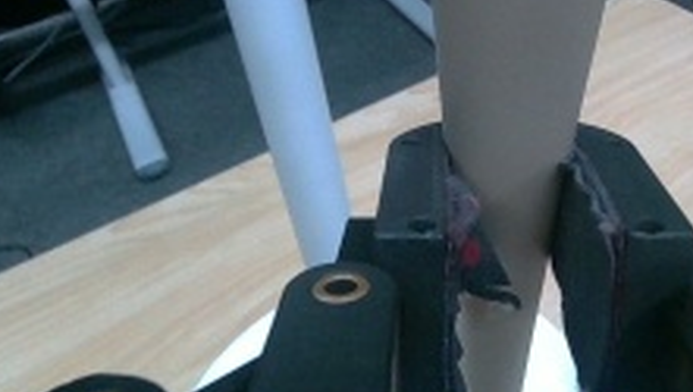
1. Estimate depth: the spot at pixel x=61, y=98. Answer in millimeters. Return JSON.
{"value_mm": 1687}
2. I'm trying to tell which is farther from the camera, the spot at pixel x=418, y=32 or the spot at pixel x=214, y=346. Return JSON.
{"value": "spot at pixel x=418, y=32"}
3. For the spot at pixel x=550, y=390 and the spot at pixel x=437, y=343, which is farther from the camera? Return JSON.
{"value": "spot at pixel x=550, y=390"}
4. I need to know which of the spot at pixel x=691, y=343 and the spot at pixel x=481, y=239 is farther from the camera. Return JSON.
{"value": "spot at pixel x=481, y=239"}
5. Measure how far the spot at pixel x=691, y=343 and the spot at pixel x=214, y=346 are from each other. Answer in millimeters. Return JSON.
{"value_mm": 349}
